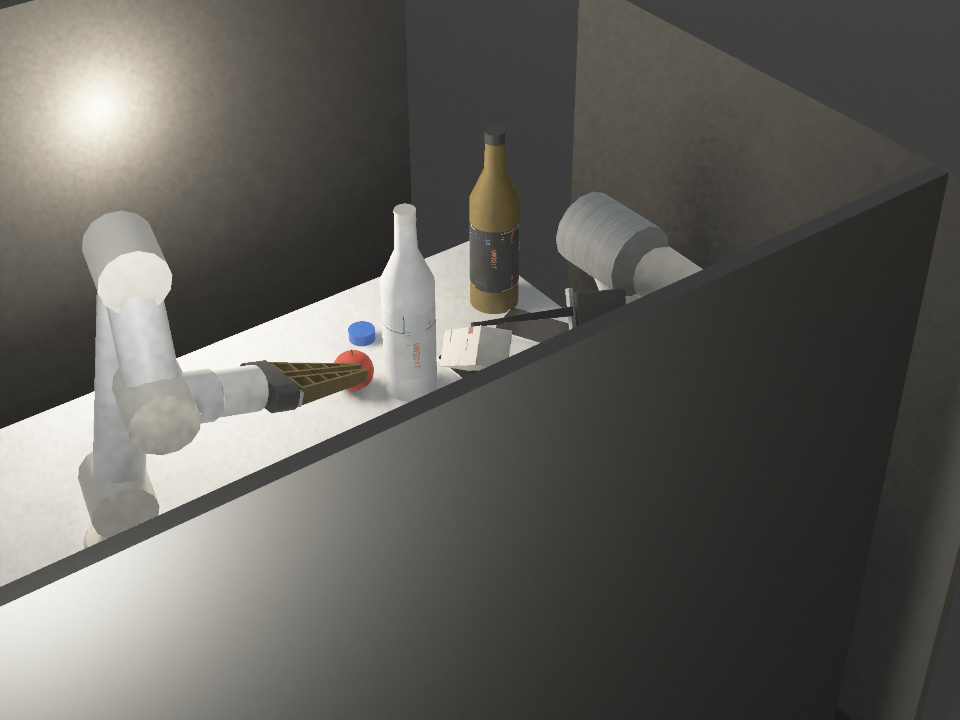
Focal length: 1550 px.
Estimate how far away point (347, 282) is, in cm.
272.5
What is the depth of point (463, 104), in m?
4.26
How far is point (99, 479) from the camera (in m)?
1.88
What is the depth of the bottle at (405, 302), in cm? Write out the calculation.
Real size: about 7.3 cm
Edge pixels: (381, 303), (434, 302)
Apparent size = sqrt((434 - 381)^2 + (303 - 302)^2) = 53 px
Depth = focal length * real size / apparent size = 1550 * 7.3 / 53 = 213.5 cm
